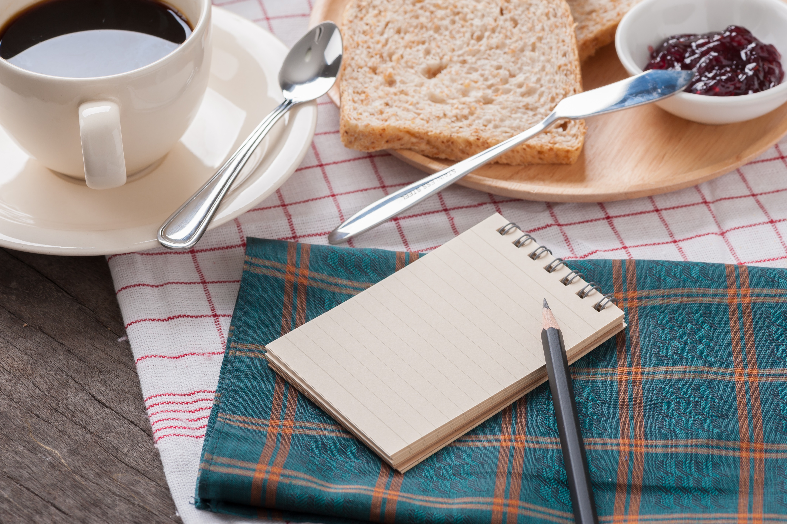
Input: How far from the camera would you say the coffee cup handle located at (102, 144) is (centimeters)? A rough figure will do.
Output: 38 cm
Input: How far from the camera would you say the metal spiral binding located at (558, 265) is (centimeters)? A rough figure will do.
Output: 41 cm
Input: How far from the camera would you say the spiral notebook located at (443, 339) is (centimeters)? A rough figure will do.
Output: 39 cm
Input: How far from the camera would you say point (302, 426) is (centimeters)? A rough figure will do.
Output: 38 cm
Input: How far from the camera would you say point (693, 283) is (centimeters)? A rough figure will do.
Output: 41 cm
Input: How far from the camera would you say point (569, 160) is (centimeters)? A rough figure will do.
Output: 48 cm
